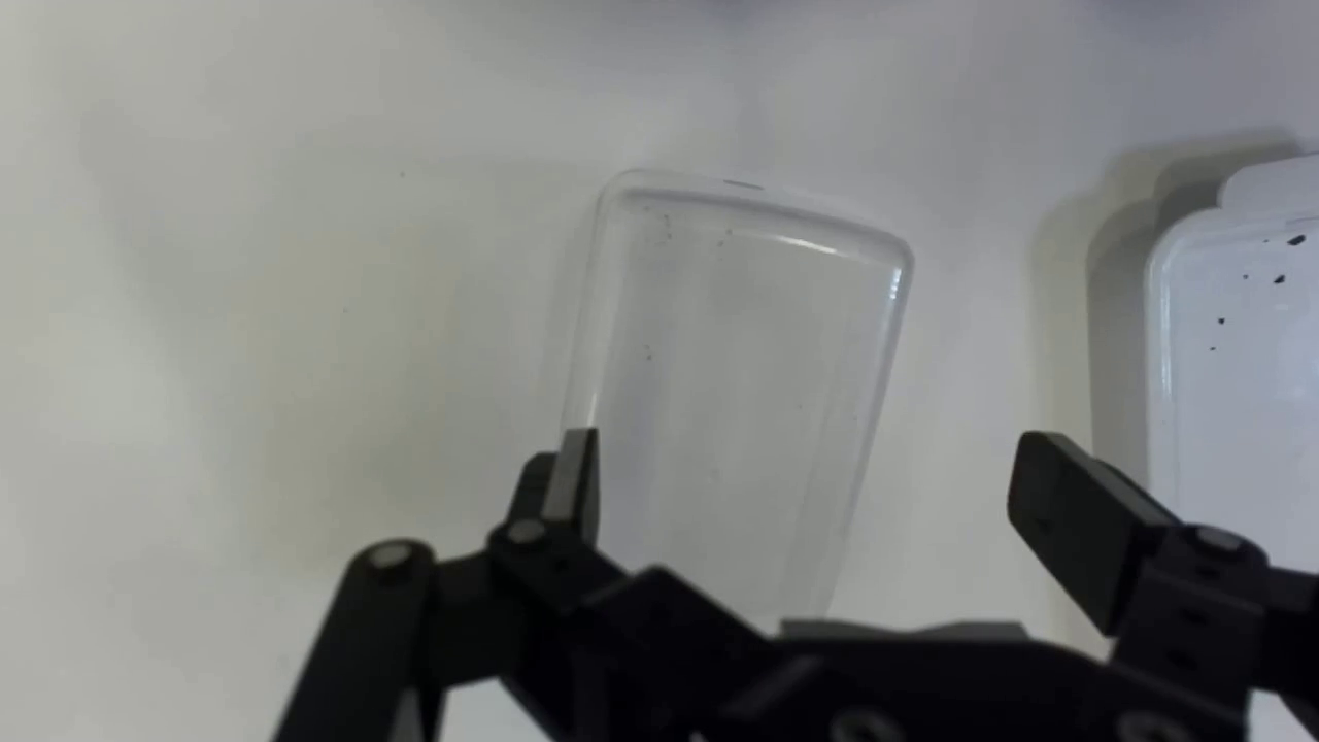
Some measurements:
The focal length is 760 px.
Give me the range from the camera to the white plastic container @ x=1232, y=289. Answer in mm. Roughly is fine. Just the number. 245
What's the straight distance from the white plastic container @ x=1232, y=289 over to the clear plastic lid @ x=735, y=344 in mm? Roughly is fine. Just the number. 161
